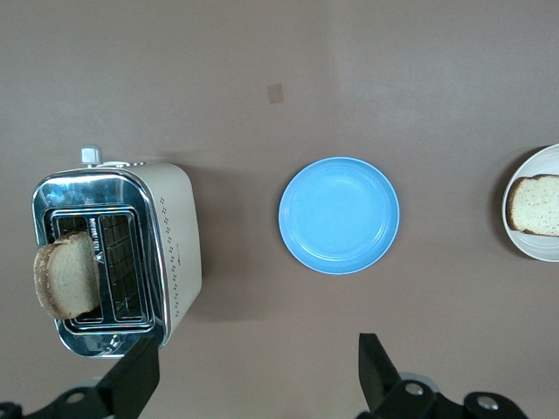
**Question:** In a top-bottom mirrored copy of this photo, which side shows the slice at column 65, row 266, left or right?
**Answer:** left

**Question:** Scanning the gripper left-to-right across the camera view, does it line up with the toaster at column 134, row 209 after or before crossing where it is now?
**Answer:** before

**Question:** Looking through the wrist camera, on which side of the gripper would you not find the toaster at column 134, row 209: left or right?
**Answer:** right

